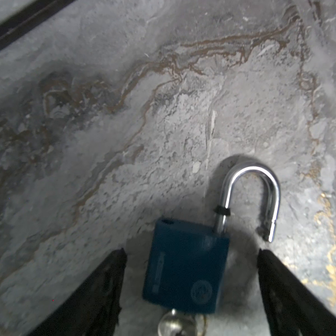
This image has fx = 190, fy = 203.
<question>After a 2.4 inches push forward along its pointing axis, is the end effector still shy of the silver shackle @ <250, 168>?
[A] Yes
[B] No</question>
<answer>[B]</answer>
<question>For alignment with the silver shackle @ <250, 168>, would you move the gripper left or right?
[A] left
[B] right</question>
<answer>[B]</answer>
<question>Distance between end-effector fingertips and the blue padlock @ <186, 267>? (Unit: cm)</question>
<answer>0.8 centimetres</answer>
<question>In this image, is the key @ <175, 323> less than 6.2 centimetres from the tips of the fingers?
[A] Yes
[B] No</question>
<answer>[A]</answer>
